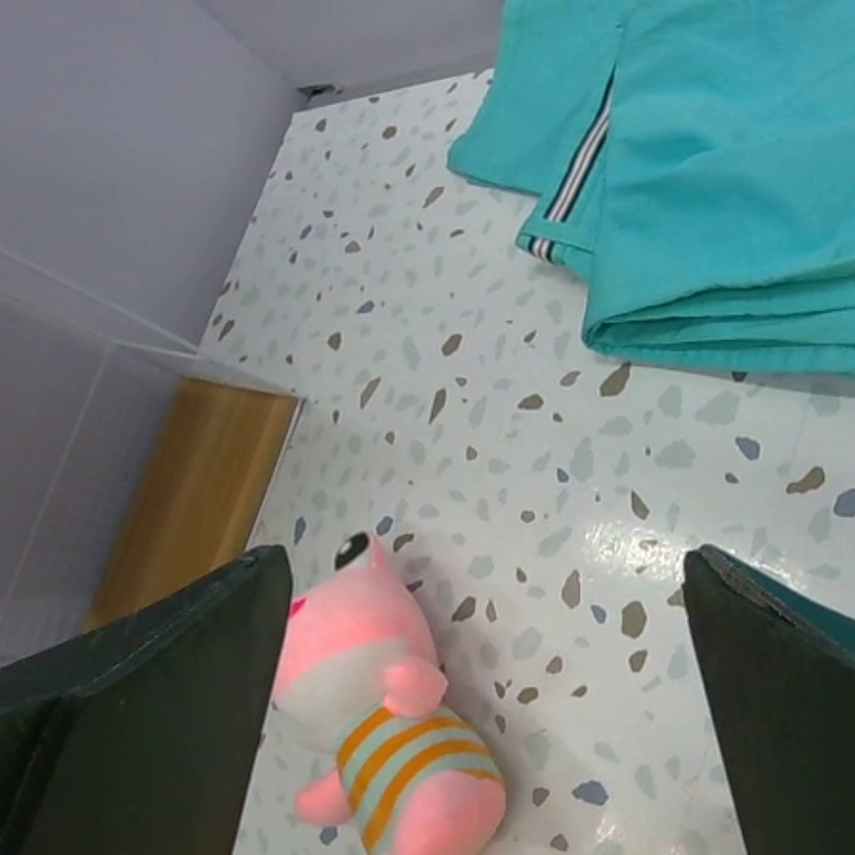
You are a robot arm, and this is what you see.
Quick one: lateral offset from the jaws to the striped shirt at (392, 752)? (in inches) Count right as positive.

-1.9

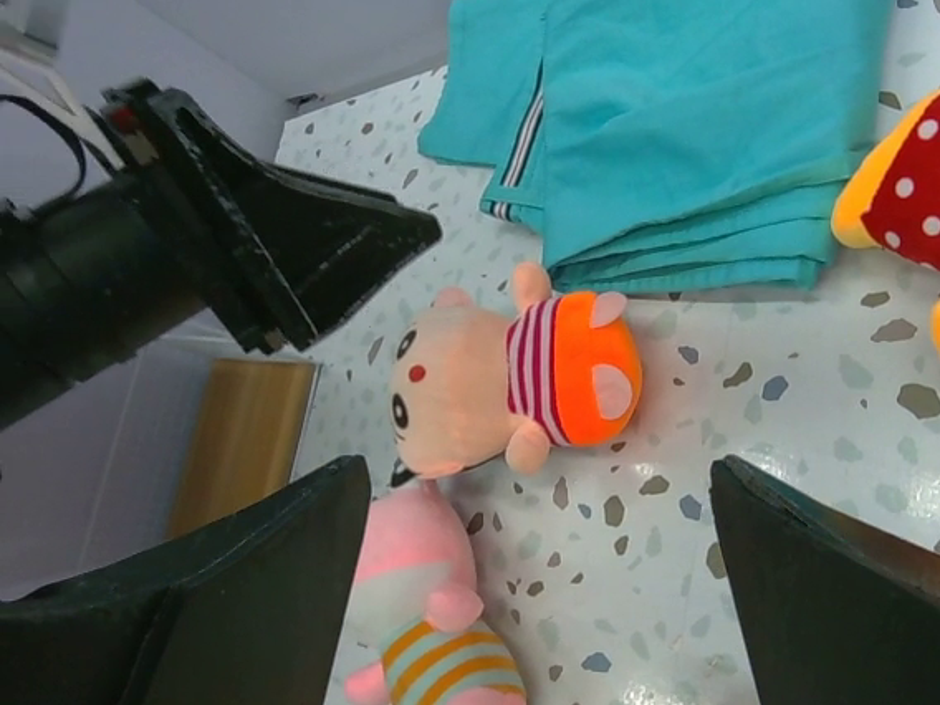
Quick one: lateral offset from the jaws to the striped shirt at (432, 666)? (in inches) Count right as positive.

-2.4

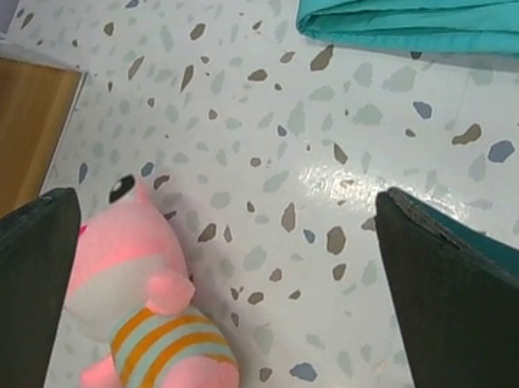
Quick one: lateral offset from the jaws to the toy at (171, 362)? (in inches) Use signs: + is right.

-1.4

